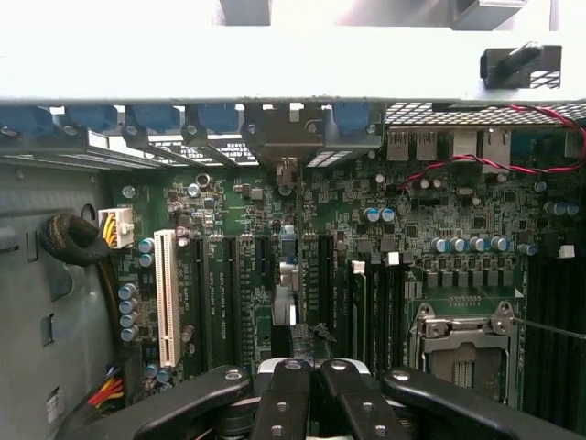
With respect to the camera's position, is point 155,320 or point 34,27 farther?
point 155,320

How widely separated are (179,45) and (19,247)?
0.434 feet

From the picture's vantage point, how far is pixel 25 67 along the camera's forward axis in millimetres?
80

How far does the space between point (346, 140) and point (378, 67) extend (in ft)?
0.14

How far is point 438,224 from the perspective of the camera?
0.24 m

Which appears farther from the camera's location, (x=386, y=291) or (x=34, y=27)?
(x=386, y=291)

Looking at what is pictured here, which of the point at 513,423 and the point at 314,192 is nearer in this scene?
the point at 513,423

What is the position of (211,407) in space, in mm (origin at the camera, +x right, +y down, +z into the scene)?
(-20, 46, 90)

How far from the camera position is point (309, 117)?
0.390 feet

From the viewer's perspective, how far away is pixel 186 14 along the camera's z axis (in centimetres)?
23.8

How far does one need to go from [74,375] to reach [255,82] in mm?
198

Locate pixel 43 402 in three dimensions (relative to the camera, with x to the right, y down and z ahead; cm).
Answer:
(-12.0, 8.6, 17.2)

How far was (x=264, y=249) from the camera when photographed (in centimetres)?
22.7

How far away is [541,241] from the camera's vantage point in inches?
9.47

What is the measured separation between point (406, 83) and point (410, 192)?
15.9cm

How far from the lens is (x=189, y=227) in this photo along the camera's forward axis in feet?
0.76

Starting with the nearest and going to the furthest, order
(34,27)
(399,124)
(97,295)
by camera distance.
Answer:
(34,27), (399,124), (97,295)

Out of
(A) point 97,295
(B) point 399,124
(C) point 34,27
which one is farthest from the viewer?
(A) point 97,295

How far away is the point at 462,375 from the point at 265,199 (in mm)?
181

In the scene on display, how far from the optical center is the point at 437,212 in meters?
0.24

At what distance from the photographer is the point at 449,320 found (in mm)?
239

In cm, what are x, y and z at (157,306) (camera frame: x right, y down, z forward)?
(-8.9, 5.4, 23.7)

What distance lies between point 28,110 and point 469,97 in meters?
0.12
